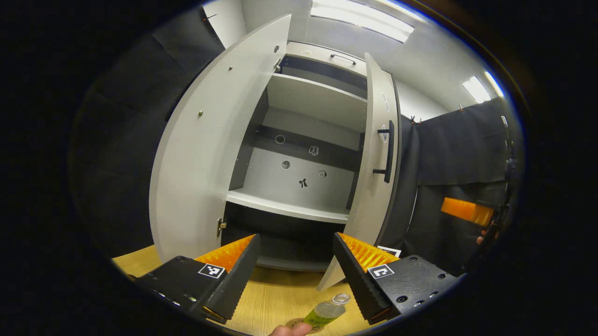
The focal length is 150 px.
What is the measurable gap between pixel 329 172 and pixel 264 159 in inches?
11.54

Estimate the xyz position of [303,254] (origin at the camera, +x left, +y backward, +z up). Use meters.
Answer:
(-0.006, -0.483, -0.351)

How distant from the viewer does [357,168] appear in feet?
2.249

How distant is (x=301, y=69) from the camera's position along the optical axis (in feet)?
1.655

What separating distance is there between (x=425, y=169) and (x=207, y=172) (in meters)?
1.461

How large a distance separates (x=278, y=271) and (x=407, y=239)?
47.39 inches

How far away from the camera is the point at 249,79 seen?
0.249 metres

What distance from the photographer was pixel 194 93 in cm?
11.5

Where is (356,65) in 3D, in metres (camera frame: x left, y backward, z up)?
(-0.231, -0.458, 0.511)

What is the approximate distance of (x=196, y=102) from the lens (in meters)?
0.127

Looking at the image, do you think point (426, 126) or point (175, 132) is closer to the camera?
point (175, 132)

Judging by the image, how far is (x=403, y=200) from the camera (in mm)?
1055

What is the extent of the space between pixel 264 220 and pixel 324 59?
2.665 ft

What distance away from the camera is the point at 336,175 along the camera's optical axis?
2.235 ft

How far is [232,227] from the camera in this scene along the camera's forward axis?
0.554 metres

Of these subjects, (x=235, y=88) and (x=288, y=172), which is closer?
(x=235, y=88)

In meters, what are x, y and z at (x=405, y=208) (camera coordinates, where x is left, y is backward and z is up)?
(-0.901, -1.056, -0.373)

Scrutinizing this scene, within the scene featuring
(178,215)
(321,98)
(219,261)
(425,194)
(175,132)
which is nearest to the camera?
(219,261)

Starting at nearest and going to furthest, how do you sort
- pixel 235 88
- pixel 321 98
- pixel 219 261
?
pixel 219 261 → pixel 235 88 → pixel 321 98

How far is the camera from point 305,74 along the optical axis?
0.533 metres

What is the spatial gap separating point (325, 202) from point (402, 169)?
84.3 cm

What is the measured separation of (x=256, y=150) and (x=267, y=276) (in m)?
0.591

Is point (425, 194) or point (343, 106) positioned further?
point (425, 194)
